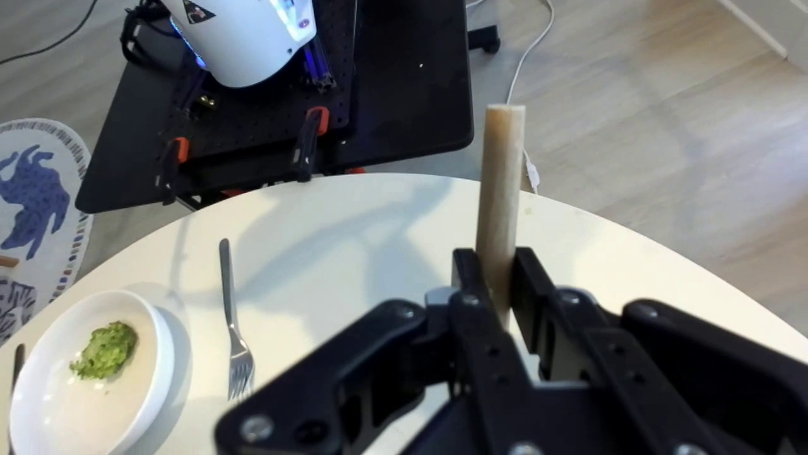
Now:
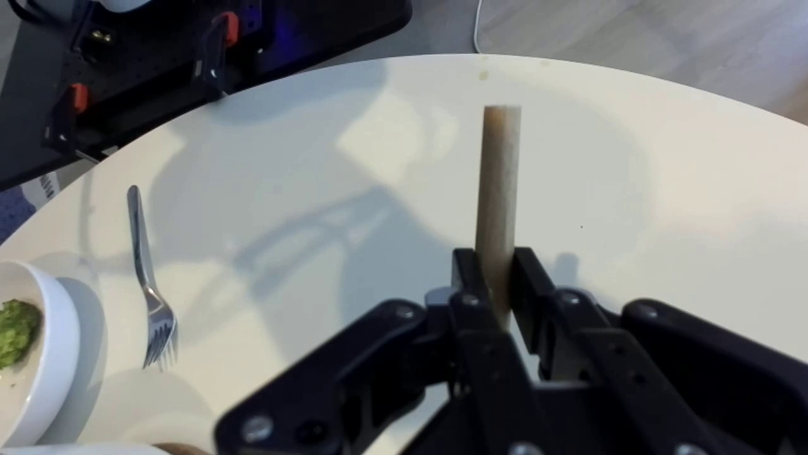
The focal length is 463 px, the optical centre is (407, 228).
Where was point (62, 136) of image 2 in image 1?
[167, 185]
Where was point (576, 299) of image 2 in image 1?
on the gripper
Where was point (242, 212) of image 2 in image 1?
[318, 281]
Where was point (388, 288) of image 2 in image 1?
hidden
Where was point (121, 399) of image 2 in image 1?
[202, 421]
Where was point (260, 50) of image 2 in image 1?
[343, 142]
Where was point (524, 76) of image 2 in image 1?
[558, 218]
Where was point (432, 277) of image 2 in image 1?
hidden
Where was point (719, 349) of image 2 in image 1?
on the gripper
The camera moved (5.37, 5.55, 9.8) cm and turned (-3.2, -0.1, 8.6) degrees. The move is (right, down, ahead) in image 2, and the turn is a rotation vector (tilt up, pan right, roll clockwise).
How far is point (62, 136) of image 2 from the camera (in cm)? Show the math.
In image 1: (167, 185)
Lens distortion: small
Corrected for the turn = (167, 185) rotated by (3.2, 0.1, -8.6) degrees = (161, 195)
Shift in x = 161 - 62 = 99 px
Pixels from centre = 161 - 407 = -246 px
Depth = (focal length * move right - pixels from centre * move ahead) / shift = (463 * 5.37 - (-246) * 9.8) / 99 = (2486.31 - (-2410.8)) / 99 = 4897.11 / 99 = 49.5 cm
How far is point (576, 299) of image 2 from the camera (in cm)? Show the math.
In image 1: it moves with the camera, so can't triangulate
Estimated depth: about 12.7 cm
